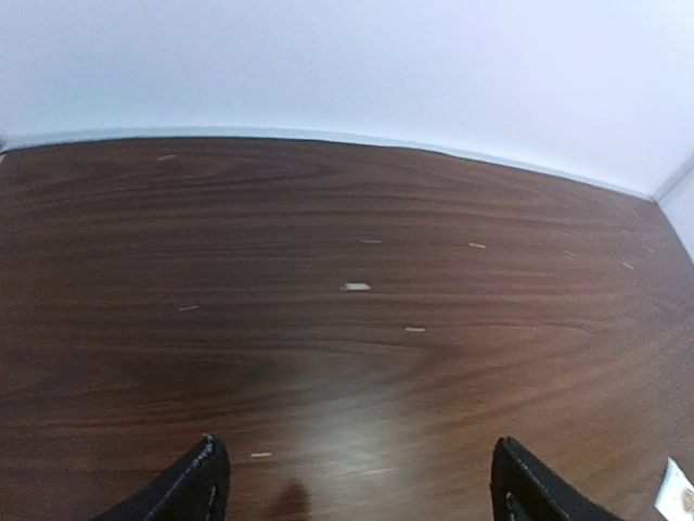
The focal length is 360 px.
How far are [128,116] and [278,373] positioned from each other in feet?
1.016

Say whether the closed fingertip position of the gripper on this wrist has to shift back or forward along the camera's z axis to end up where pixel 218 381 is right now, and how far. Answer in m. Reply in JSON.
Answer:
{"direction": "forward", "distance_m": 0.120}

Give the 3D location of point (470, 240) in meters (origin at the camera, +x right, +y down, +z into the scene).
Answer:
(0.111, -0.030, 0.343)

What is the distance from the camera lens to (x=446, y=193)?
37.2cm

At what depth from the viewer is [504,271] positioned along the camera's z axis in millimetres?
334

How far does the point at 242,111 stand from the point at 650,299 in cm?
57.7

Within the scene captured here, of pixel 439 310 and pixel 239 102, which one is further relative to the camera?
pixel 239 102

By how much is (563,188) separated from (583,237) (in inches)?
3.65

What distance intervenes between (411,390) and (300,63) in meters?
0.311

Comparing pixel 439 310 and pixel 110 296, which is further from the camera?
pixel 439 310

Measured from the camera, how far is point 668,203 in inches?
24.49

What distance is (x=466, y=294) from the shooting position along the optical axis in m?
0.306

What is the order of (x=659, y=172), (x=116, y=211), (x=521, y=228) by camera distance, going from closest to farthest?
1. (x=116, y=211)
2. (x=521, y=228)
3. (x=659, y=172)

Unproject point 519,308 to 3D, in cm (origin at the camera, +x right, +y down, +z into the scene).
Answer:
(15.2, 3.5, 31.6)

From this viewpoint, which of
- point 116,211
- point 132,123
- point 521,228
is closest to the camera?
point 116,211

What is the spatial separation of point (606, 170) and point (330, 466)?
0.652 metres

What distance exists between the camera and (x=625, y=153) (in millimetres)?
507

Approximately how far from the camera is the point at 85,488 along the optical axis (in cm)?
14.9

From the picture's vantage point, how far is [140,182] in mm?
275

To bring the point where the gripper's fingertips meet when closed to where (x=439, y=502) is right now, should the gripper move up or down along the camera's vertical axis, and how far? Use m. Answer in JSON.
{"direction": "down", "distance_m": 0.101}

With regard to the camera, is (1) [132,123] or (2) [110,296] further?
(1) [132,123]

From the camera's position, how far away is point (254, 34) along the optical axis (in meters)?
0.281

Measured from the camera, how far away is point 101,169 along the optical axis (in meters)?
0.271

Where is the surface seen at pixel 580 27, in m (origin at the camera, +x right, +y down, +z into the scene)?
(0.264, -0.287, 0.308)

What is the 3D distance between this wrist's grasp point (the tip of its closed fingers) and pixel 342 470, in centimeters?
13.2

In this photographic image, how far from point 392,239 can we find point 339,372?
0.424 feet

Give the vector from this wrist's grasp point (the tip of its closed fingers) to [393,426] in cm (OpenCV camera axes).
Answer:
(2.3, 5.0, 13.5)
